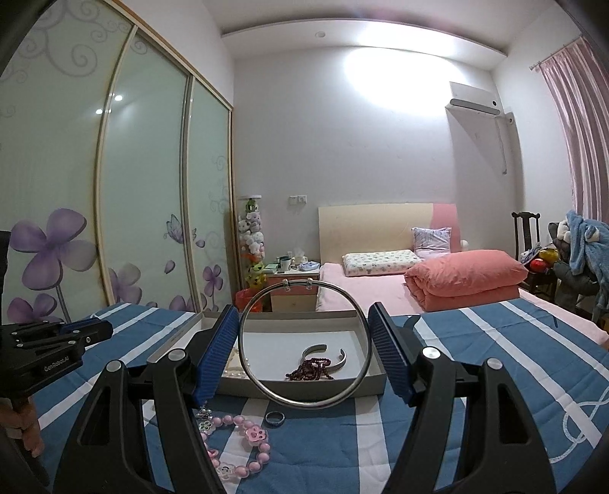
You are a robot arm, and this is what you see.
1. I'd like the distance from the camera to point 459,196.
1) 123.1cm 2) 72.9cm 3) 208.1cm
3
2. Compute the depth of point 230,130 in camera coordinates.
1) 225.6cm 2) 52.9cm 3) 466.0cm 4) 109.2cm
1
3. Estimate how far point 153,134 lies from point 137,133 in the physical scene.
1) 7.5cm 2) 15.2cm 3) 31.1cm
2
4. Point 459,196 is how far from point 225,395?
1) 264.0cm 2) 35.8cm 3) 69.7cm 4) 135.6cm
1
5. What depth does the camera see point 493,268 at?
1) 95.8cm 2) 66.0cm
1
